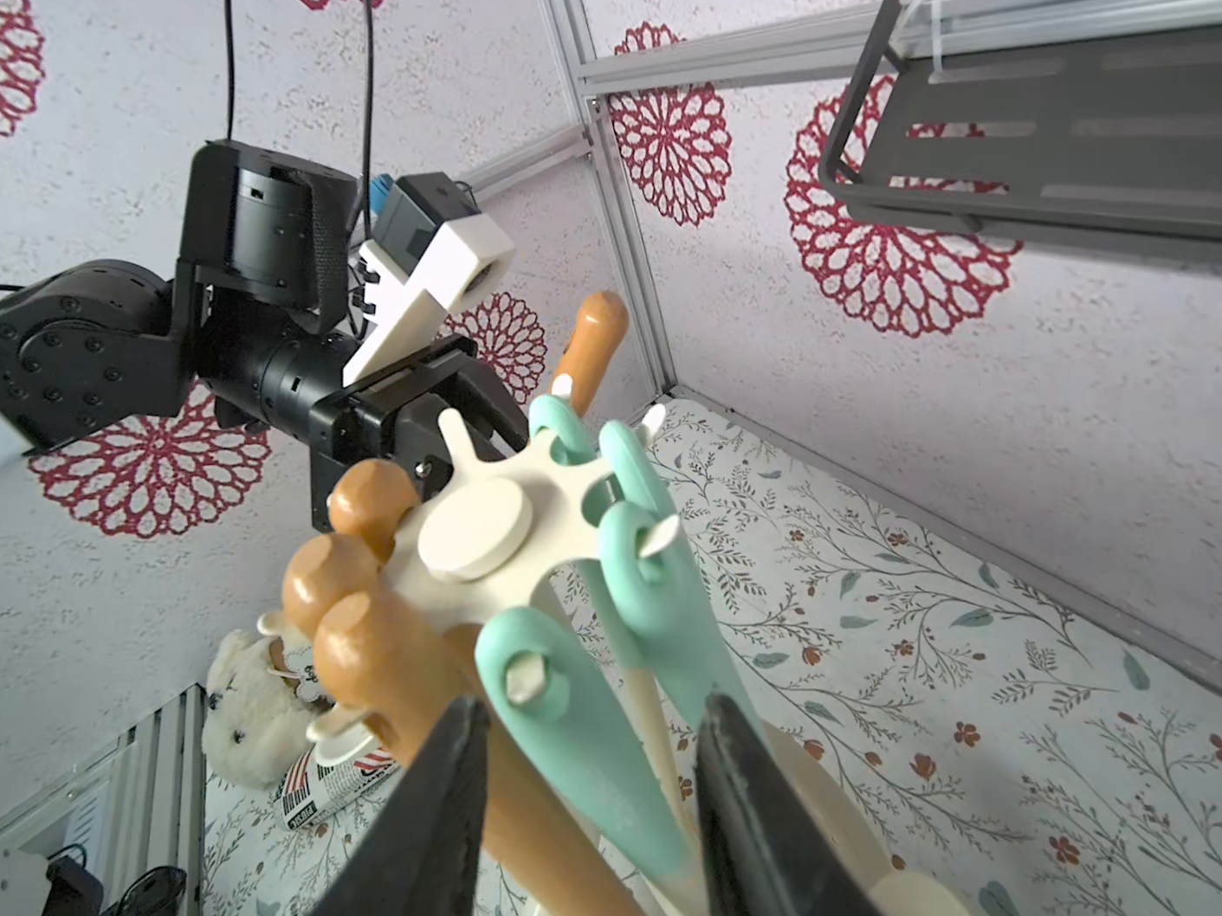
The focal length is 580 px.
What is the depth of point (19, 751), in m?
0.65
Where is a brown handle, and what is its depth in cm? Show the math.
Pixel: (374, 494)
Edge pixels: (339, 479), (400, 521)
Size in pixels = sqrt((400 - 339)^2 + (521 - 479)^2) = 74 px
True size ≈ 1.8 cm
Distance from the camera = focal length * true size / size in pixels = 580 * 1.8 / 74 = 14.1 cm
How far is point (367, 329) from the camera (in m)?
0.26
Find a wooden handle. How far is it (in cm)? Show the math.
Pixel: (599, 329)
Edge pixels: (572, 383), (616, 294)
Size in pixels = sqrt((616 - 572)^2 + (383 - 294)^2) = 99 px
True size ≈ 3.4 cm
Distance from the camera = focal length * true size / size in pixels = 580 * 3.4 / 99 = 19.9 cm
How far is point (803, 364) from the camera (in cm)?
66.9
